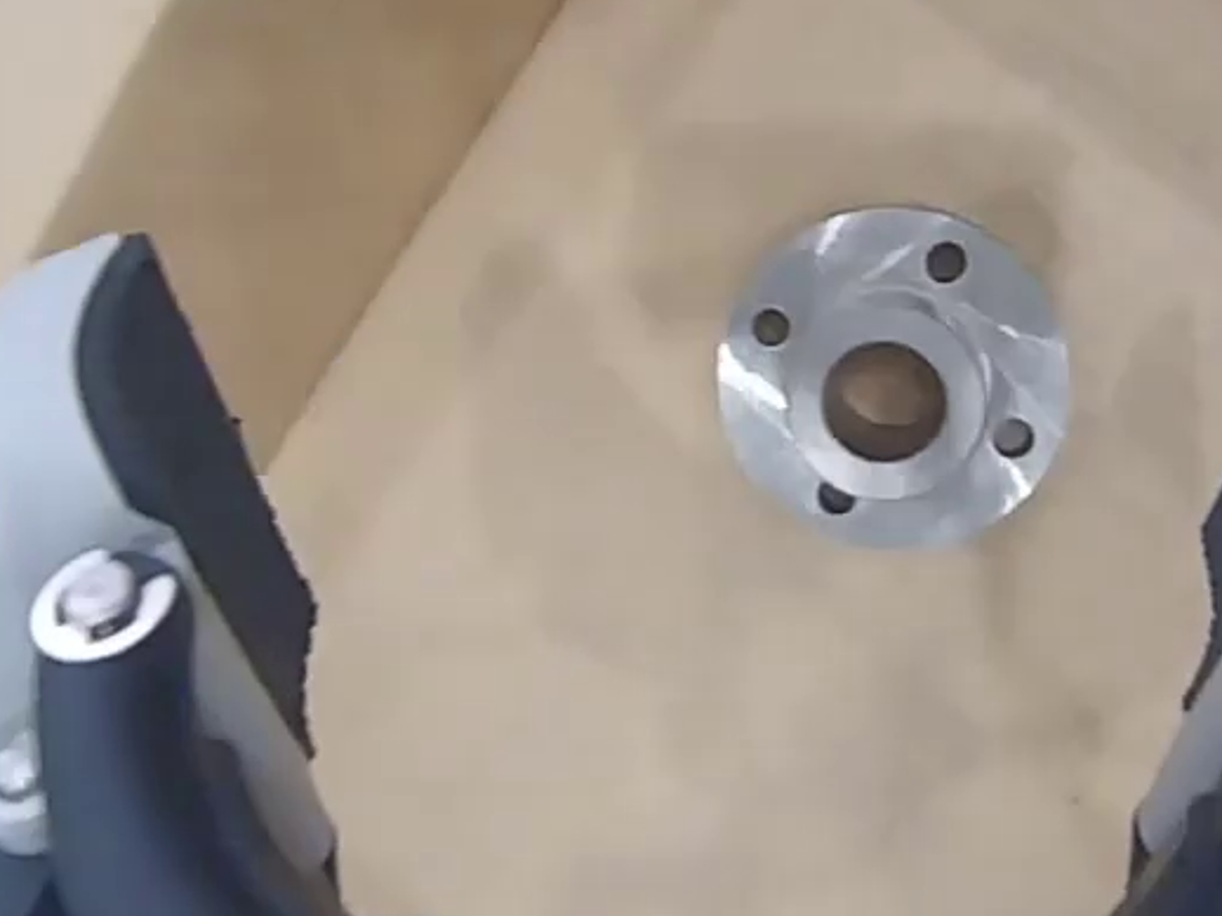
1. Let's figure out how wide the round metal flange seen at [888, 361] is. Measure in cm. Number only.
5.7
